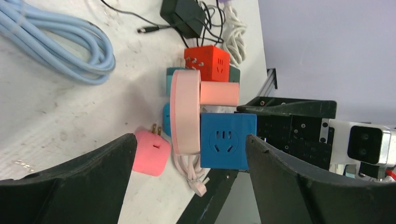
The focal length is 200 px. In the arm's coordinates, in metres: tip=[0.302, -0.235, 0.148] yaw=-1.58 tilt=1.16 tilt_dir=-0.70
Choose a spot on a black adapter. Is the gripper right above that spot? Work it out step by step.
Black adapter: pixel (183, 16)
Where the gripper would land: (91, 121)
Gap right in the image ~ 0.128 m
Gap up in the image ~ 0.146 m
Image right, in the arm's axes = (cos(yaw), sin(yaw)) = (cos(-1.58), sin(-1.58)) = (-0.009, -1.000)
Image up, in the arm's axes = (-sin(yaw), cos(yaw)) = (1.000, -0.009)
Move = gap right * image right + gap up * image up = 0.128 * (-0.009, -1.000) + 0.146 * (1.000, -0.009) = (0.145, -0.129) m
Target = tip + move = (0.302, -0.235) + (0.145, -0.129) = (0.447, -0.364) m
Distance to move = sqrt(0.145**2 + (-0.129)**2) = 0.194 m
Lined up (within 0.02 m)? 0.194 >= 0.02, so no
